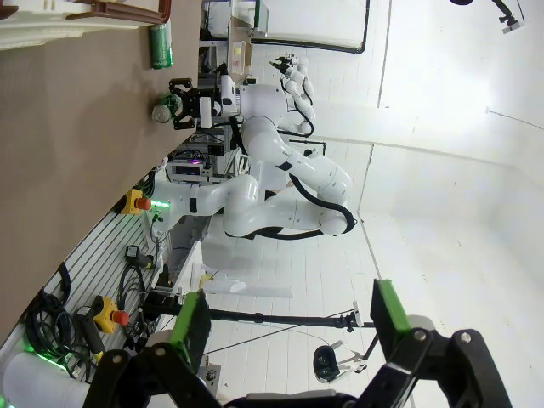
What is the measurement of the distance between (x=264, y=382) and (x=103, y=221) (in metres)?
2.308

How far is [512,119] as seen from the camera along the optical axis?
4.009m

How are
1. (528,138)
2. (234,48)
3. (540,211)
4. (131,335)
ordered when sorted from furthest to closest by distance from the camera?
(528,138)
(540,211)
(234,48)
(131,335)

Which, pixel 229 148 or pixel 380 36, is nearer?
pixel 229 148

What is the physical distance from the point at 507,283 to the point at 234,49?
4.649 metres

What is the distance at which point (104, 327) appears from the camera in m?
0.703

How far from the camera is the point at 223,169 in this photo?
124.41 inches

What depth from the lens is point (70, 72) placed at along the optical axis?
15.13 inches

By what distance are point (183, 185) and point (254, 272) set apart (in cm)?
280.1

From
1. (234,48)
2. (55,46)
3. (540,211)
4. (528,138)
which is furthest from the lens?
(528,138)

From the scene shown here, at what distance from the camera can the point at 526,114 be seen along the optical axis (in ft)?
12.827

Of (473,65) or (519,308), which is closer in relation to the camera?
(519,308)

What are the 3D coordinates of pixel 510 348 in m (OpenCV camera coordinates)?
(2.780, 1.629, 2.562)

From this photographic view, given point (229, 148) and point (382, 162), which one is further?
point (382, 162)

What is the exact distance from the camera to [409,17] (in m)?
3.527

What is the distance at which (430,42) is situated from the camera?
3666 millimetres

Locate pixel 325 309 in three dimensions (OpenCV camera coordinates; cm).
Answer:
(58.7, 111.6, 325.9)

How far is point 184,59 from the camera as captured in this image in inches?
35.14

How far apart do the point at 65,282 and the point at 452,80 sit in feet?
16.744

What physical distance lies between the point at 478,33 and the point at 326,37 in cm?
248.4

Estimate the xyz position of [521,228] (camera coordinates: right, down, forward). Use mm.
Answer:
(4264, 330, 4058)

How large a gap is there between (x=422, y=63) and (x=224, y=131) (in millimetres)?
3210

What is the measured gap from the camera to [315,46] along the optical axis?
3.848 m
